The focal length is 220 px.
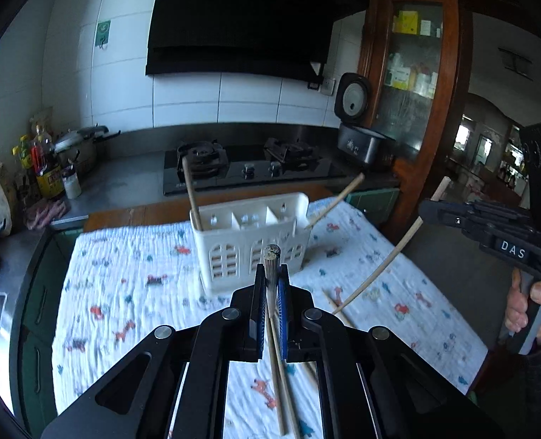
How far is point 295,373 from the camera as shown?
253 mm

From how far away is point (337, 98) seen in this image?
0.99 m

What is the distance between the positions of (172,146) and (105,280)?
805 millimetres

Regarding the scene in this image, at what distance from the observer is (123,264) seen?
0.37 meters

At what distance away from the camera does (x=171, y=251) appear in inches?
16.60

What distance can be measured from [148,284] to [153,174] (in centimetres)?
52.9

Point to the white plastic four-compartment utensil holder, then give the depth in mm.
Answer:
(249, 242), 308 mm

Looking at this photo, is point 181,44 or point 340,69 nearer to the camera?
point 181,44

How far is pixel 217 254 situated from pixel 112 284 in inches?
9.48

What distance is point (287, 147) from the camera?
3.242 feet

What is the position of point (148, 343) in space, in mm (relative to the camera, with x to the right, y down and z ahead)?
(-42, 43, 58)

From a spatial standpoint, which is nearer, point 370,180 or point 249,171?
point 249,171

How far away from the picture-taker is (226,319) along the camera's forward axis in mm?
75

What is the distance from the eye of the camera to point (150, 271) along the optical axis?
372mm

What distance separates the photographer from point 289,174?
85.5 cm

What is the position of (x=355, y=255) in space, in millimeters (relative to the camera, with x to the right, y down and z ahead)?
(197, 84, 478)

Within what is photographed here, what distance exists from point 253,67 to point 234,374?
3.641 ft

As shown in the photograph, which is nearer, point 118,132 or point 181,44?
point 181,44
